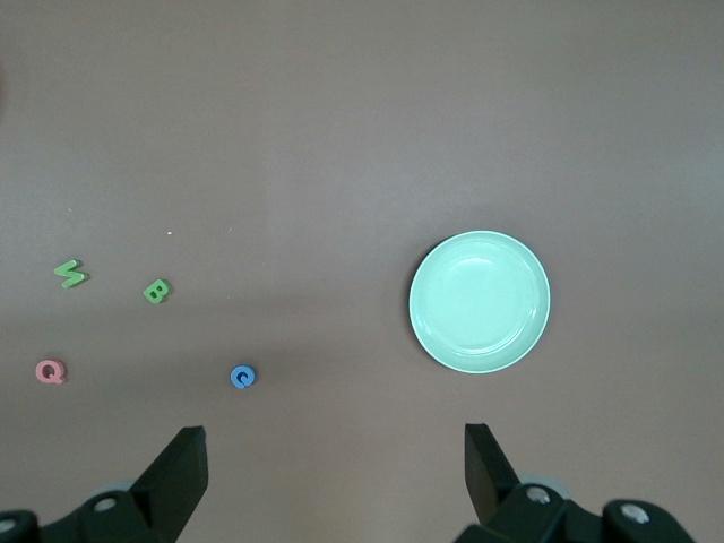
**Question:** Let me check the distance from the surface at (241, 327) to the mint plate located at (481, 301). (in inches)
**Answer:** 13.3

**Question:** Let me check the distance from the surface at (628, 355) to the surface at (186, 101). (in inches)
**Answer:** 28.4

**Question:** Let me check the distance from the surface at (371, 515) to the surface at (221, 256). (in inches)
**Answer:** 17.0

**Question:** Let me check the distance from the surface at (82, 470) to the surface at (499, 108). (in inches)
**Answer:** 30.3

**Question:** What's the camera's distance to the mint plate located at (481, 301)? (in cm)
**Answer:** 62.0

